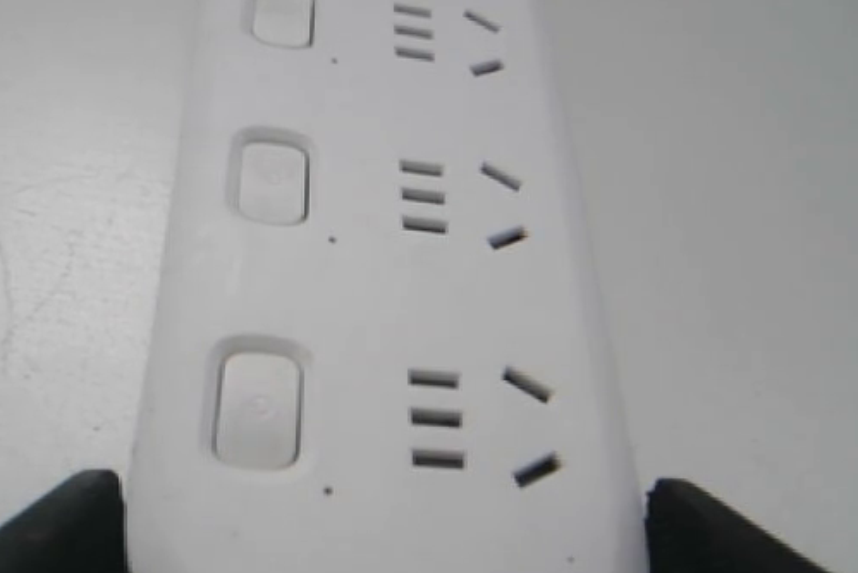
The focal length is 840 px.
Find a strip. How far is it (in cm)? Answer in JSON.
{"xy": [380, 565], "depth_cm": 9.1}
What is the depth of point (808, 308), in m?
0.179
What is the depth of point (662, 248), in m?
0.178
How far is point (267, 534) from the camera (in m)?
0.091
